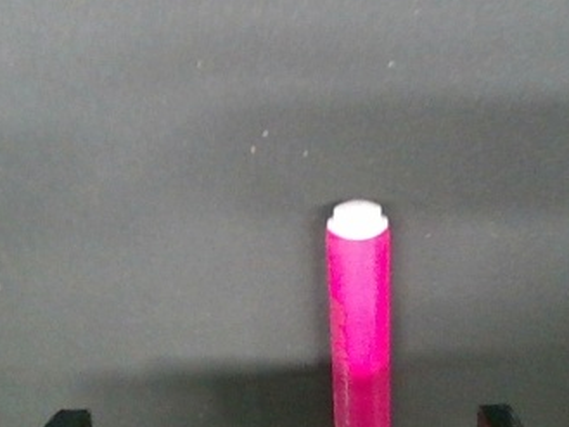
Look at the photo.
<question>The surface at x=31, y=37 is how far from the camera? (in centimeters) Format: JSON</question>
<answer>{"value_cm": 16.1}</answer>
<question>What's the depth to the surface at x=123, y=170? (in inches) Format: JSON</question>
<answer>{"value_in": 6.7}</answer>
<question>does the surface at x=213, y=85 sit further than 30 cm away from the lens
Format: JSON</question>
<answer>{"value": false}</answer>
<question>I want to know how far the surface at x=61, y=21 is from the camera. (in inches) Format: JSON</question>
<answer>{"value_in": 6.3}</answer>
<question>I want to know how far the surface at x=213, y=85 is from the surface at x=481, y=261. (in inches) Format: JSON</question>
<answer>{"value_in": 3.3}</answer>
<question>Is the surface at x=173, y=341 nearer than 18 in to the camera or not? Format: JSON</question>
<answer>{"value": true}</answer>
